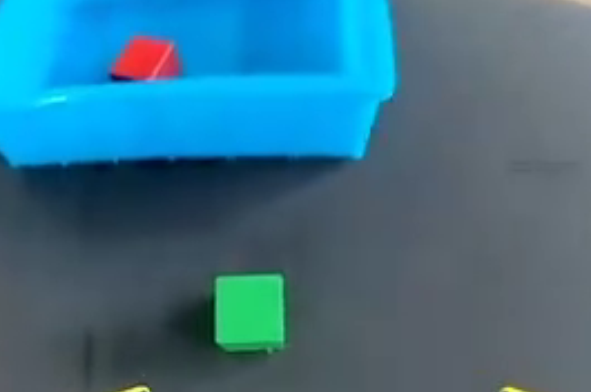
### What's the grasp width for the green cube seen at [248, 317]?
about 3.0 cm

### Looking at this photo, what's the depth of the green cube seen at [248, 317]?
about 19.7 cm

### What's the z-distance of the red cube seen at [150, 59] from the camera?
about 23.9 cm

